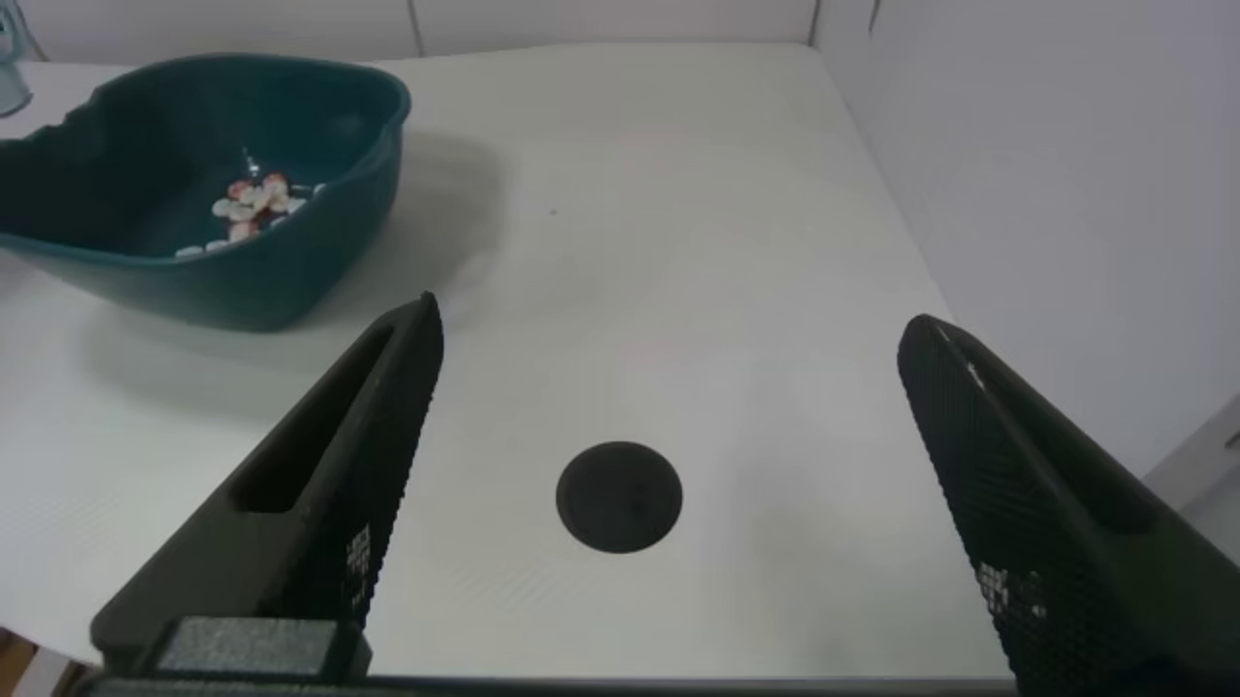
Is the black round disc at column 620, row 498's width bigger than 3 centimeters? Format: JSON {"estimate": true}
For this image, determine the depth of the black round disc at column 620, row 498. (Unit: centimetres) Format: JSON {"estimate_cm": 29.7}
